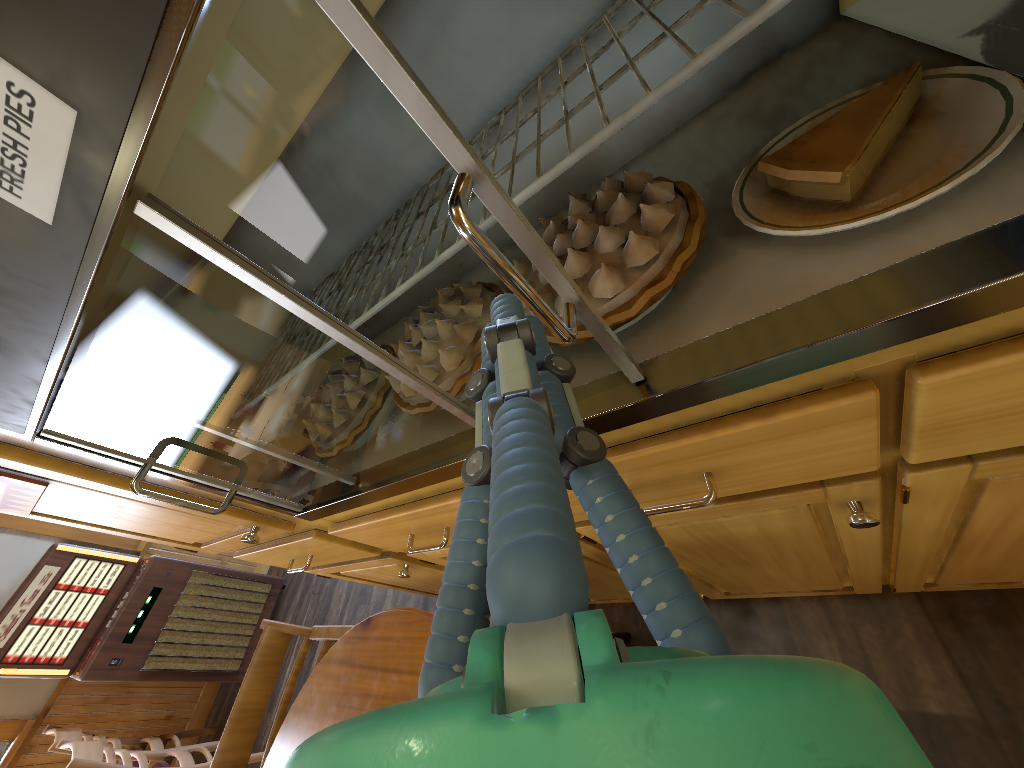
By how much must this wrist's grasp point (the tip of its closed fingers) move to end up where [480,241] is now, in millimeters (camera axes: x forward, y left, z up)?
(10, 16, 48)

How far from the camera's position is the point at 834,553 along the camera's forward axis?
0.68 meters

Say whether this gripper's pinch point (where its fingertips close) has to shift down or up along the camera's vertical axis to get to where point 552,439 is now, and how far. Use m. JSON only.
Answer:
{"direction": "down", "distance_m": 0.037}

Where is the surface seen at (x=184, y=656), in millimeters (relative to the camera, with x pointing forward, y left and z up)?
(2354, 2127, -1769)

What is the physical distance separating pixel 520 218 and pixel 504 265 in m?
0.04

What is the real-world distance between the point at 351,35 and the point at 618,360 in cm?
25.7

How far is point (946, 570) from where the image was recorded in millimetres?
707

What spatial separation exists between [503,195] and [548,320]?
0.07 meters

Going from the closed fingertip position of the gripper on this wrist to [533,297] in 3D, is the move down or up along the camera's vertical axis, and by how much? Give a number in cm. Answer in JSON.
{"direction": "up", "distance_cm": 2.6}

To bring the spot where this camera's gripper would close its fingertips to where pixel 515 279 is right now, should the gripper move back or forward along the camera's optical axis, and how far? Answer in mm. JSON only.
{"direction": "forward", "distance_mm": 27}

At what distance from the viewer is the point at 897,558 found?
2.144 feet

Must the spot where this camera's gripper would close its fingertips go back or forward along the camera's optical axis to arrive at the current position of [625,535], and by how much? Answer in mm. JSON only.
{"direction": "back", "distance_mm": 73}

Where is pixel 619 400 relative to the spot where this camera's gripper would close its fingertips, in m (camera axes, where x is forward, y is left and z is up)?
(0.163, -0.100, -0.039)

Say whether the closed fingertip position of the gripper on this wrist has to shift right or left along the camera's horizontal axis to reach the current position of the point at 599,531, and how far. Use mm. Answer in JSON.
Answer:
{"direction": "right", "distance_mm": 26}

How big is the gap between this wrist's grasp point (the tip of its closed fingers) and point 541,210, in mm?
522

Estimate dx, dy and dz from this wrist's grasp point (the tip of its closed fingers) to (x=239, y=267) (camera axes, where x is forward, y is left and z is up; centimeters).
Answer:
(5.9, 17.5, 5.1)

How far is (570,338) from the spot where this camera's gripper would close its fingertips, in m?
0.07

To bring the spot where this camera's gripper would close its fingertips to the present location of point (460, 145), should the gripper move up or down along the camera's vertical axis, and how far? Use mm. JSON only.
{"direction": "up", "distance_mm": 98}

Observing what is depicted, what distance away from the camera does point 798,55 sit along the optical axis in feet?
1.41

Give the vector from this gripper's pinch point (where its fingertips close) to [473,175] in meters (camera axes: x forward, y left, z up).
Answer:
(0.023, 0.021, 0.089)
